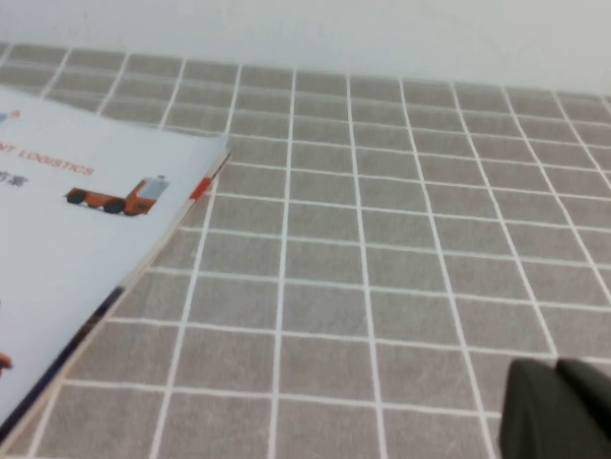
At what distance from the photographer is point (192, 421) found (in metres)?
0.267

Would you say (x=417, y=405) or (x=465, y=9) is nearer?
(x=417, y=405)

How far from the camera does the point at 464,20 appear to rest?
1.769ft

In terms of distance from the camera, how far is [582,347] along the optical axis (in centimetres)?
32.7

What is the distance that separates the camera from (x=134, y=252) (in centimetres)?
34.6

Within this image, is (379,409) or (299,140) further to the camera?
(299,140)

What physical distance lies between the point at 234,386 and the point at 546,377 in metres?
0.198

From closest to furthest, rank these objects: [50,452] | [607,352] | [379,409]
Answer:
1. [50,452]
2. [379,409]
3. [607,352]

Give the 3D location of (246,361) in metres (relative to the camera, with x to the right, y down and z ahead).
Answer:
(-0.029, 0.063, 0.296)

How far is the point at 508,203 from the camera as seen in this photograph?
0.428m

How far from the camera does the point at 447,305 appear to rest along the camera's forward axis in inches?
13.43

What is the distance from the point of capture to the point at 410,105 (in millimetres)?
529

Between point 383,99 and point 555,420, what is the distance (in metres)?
0.466

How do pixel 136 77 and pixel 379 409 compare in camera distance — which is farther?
pixel 136 77

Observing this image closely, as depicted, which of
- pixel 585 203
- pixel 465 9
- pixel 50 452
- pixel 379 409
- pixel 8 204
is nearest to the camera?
pixel 50 452

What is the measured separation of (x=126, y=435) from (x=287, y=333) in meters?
0.091

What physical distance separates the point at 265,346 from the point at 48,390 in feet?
0.325

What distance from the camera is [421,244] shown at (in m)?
0.382

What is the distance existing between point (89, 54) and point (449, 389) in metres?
0.416

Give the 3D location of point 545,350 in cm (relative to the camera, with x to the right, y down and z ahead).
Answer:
(12.5, 6.3, 32.2)

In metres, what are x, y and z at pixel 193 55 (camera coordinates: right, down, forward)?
(-0.100, -0.155, 0.554)

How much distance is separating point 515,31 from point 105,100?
1.156ft

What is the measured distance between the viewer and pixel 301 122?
19.17 inches
